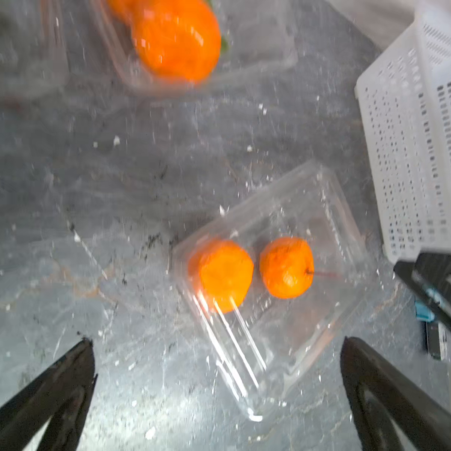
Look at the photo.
Operator: how far left right up down to get on the white perforated basket at (x=425, y=96)
[inches] Format: JSON Count right and up as positive.
Robot: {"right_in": 9.6, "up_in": 2.8}
Operator: How much further along its pointing direction must the tool tip go to reach the level of the white perforated basket at (x=425, y=96), in inches? Format: JSON
Robot: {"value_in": 10.4}
